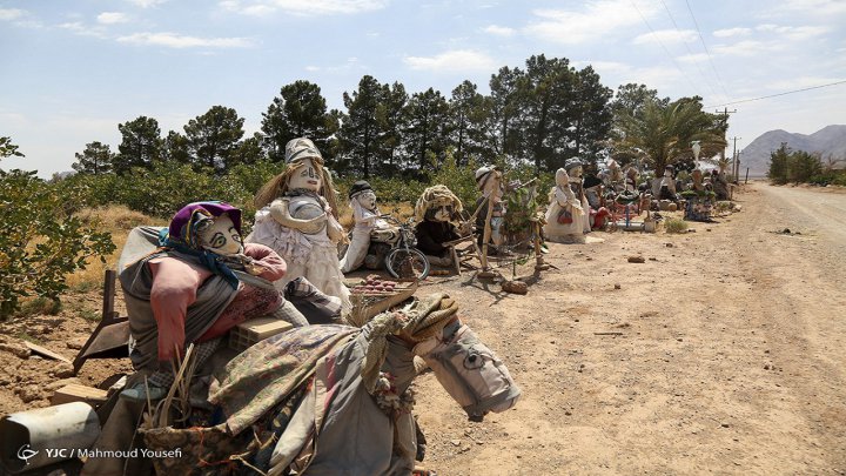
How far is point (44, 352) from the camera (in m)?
4.262
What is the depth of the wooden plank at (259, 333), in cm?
285.5
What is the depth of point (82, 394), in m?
2.914
